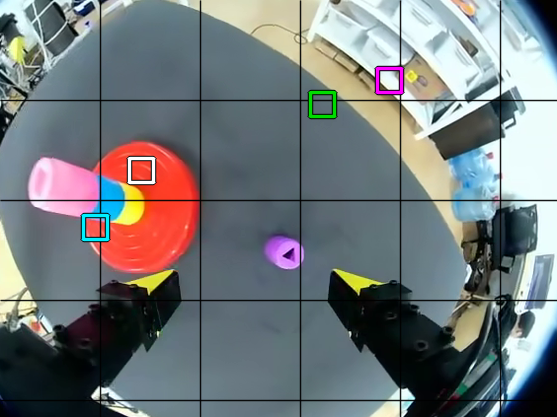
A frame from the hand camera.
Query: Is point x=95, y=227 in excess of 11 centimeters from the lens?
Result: Yes
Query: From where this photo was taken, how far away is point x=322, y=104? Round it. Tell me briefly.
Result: About 30 centimeters.
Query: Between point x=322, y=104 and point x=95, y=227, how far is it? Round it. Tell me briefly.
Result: Just about 38 centimeters.
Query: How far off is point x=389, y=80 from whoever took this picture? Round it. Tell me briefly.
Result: About 109 centimeters from the camera.
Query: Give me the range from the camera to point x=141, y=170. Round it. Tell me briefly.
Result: Estimated at 22 centimeters.
